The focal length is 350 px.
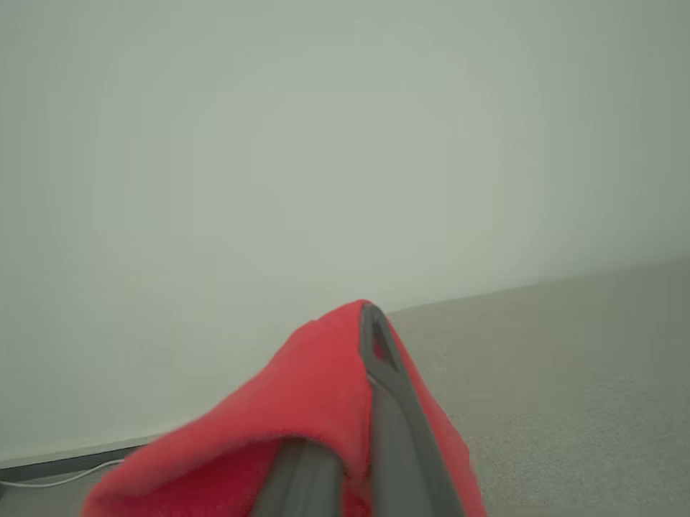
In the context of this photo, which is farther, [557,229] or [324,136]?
[557,229]

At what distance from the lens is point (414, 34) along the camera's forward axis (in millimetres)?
596

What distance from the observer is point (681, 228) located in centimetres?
77.3

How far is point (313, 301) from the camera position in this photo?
0.731 meters

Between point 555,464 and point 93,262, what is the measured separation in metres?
0.764

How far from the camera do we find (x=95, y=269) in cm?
66.2

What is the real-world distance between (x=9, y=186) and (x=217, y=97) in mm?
385

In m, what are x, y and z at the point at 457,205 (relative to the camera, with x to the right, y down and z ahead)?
(0.218, -0.103, 0.700)

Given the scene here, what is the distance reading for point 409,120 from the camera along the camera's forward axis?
2.095ft

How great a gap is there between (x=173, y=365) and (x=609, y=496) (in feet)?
2.460

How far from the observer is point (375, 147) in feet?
2.130

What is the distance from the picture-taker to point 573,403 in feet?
1.126

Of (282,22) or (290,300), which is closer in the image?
(282,22)

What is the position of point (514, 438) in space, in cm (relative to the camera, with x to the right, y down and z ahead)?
(15.9, 16.9, 31.6)

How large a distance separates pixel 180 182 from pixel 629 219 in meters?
0.910

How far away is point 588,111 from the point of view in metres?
0.663

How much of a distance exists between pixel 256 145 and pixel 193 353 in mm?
439

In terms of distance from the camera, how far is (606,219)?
74.5 cm

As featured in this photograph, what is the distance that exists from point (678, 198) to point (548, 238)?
309 mm

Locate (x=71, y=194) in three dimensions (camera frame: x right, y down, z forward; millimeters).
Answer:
(-470, -109, 621)

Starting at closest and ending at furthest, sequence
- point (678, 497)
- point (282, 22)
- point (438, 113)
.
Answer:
point (678, 497) < point (282, 22) < point (438, 113)

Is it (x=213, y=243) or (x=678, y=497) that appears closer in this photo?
(x=678, y=497)

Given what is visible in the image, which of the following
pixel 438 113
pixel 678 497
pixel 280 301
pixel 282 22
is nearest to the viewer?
pixel 678 497
